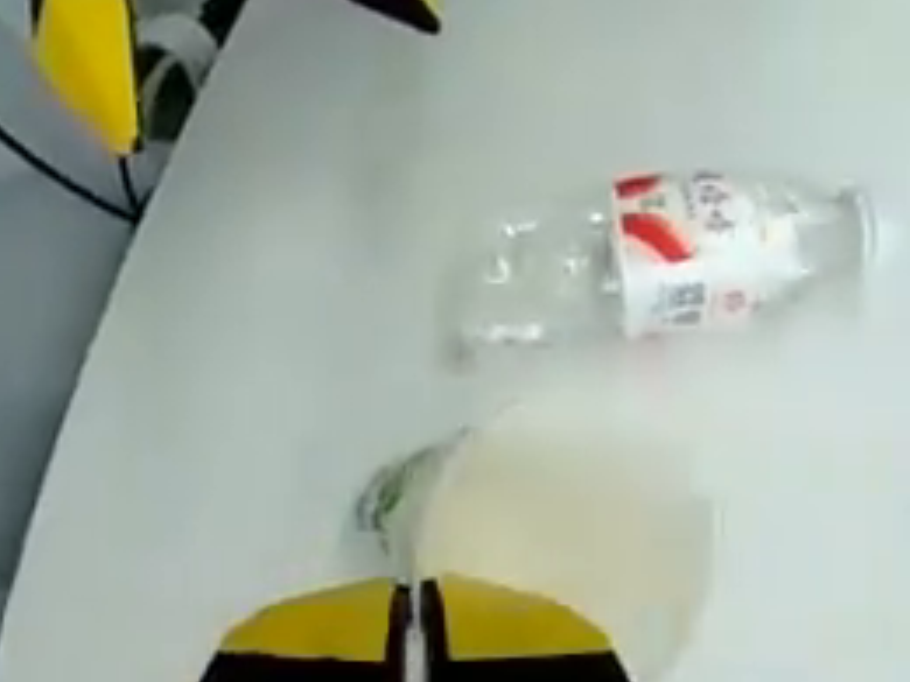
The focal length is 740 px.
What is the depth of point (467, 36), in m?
0.421
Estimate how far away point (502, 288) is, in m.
0.286
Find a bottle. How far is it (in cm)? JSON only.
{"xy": [666, 253], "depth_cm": 24.4}
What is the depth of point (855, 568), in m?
0.206
